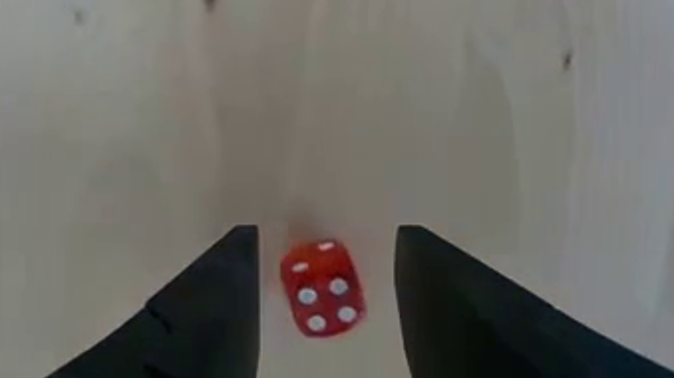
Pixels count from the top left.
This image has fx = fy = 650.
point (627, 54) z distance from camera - 15.1 centimetres
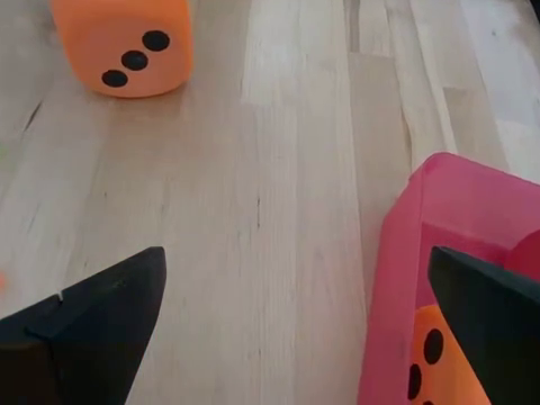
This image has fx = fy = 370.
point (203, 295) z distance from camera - 22.2 centimetres
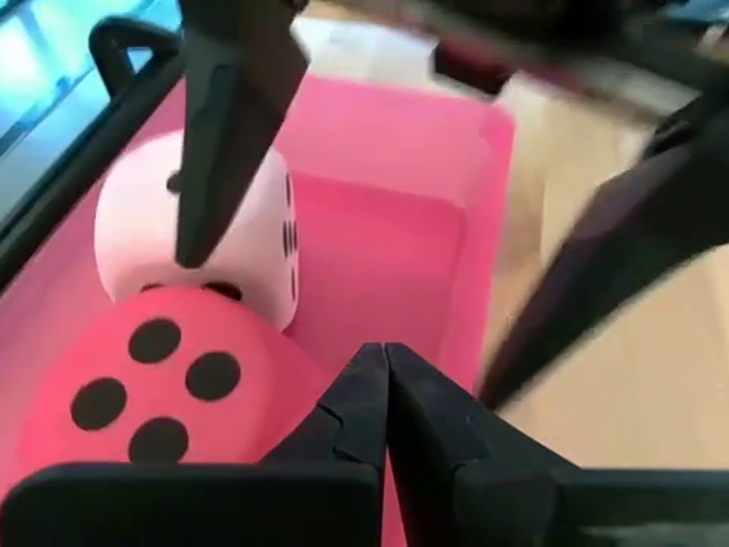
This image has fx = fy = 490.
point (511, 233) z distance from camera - 29.1 centimetres
